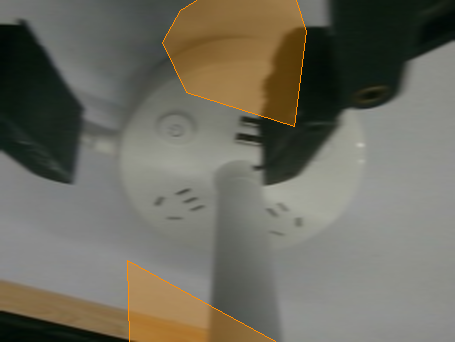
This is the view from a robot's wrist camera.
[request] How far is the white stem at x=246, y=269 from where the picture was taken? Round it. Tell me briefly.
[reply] 11 cm.
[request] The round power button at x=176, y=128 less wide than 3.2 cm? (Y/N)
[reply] Y
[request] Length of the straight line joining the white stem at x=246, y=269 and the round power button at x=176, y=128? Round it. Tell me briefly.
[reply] Approximately 7 cm.
